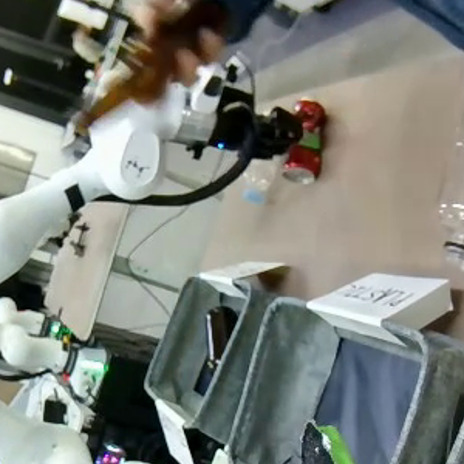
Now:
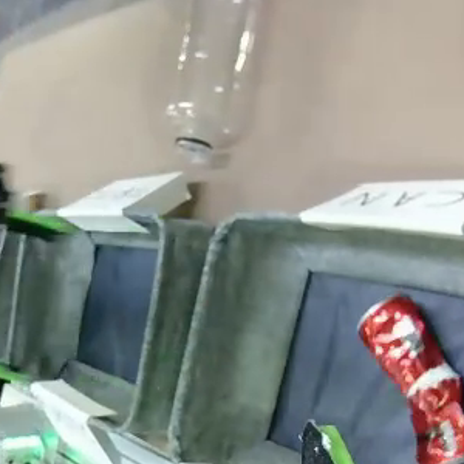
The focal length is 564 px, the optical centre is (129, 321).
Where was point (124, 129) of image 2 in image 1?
[382, 212]
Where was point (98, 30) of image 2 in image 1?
[355, 93]
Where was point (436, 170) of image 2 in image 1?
out of view
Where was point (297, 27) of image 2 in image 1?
out of view
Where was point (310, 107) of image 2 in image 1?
out of view
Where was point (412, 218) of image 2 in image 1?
out of view
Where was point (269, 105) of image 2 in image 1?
out of view
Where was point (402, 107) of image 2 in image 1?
out of view
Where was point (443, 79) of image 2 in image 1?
out of view
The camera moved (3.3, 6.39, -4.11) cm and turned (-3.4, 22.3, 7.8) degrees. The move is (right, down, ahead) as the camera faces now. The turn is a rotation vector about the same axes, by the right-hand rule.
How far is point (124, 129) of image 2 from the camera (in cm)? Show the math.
In image 1: (382, 212)
Lens distortion: too large to triangulate
Depth by eye ≈ 75.2 cm
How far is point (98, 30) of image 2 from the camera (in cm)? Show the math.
In image 1: (355, 93)
Lens distortion: too large to triangulate
Depth by eye ≈ 85.1 cm
